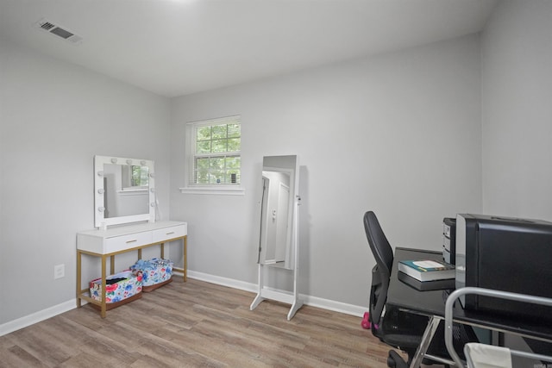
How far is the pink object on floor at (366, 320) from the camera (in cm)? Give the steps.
Edge pixels: (365, 311), (365, 329)
Physical span ≈ 15.6 cm
Span in pixels = 329 - 311 = 18 px
Focal length ≈ 250 px
Distance from the camera = focal length · physical span / span in pixels = 250 · 15.6 / 18 = 216.7 cm
